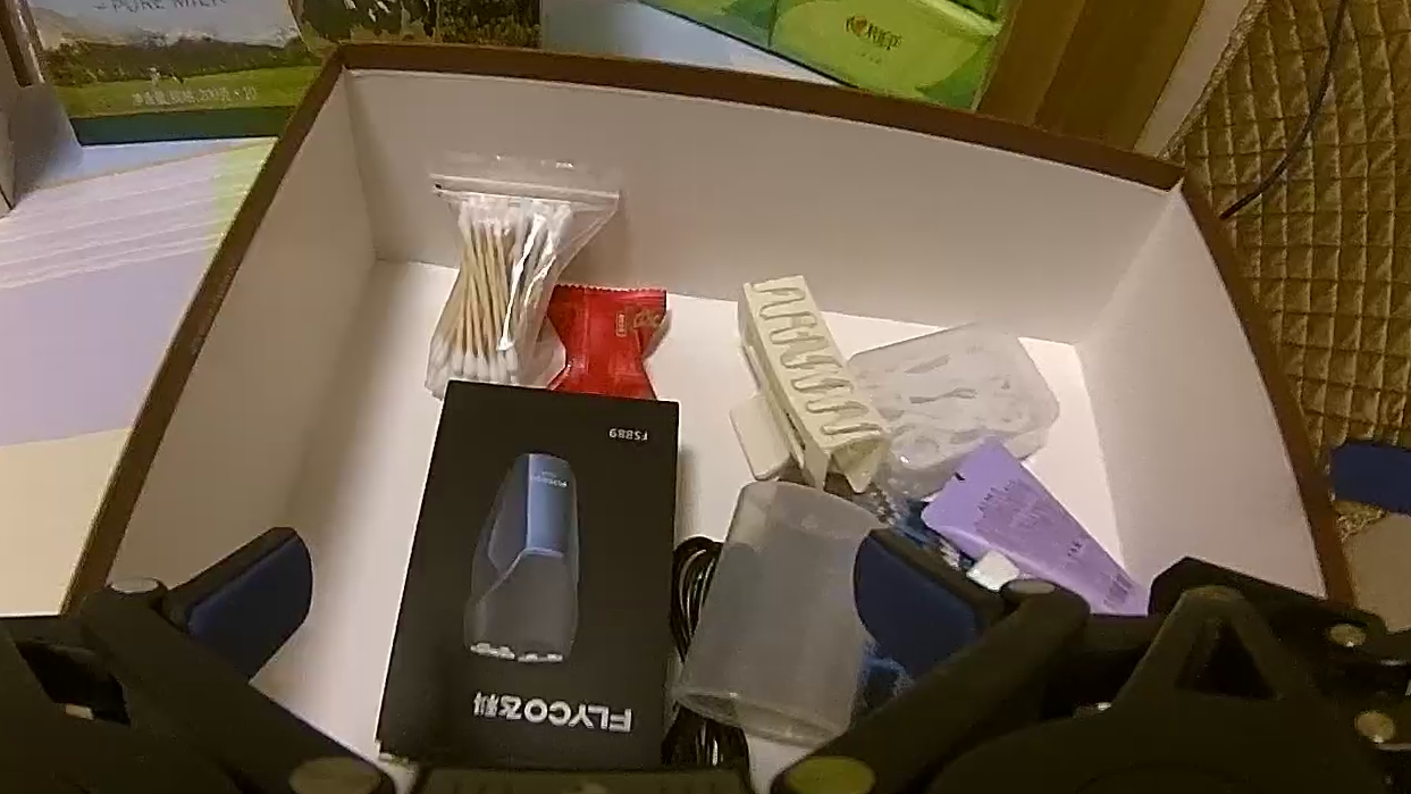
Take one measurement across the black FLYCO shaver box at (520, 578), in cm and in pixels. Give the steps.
Actual span ≈ 7.7 cm
Opposite edges: (409, 567), (669, 594)
Apparent span = √((669 − 409)² + (594 − 567)²) = 261 px
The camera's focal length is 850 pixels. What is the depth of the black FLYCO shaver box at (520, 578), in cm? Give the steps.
Distance from the camera = focal length × actual span ÷ apparent span = 850 × 7.7 ÷ 261 = 25.1 cm
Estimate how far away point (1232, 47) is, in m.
0.578
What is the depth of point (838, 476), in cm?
27.6
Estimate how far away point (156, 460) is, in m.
0.190
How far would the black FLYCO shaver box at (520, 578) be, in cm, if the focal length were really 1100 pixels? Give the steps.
Distance from the camera = focal length × actual span ÷ apparent span = 1100 × 7.7 ÷ 261 = 32.5 cm
